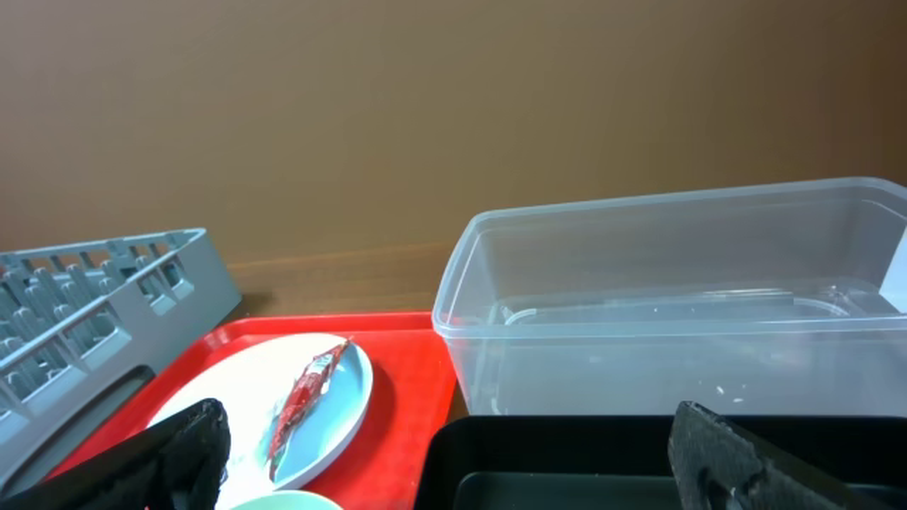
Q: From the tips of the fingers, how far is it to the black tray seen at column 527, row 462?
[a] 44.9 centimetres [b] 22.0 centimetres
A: [b]
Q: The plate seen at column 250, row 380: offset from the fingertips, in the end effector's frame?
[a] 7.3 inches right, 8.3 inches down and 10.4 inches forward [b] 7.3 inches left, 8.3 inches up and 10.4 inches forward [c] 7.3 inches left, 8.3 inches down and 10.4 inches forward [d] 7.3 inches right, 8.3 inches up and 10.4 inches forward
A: [c]
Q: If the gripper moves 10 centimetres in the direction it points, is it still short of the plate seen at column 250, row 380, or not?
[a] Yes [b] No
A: [a]
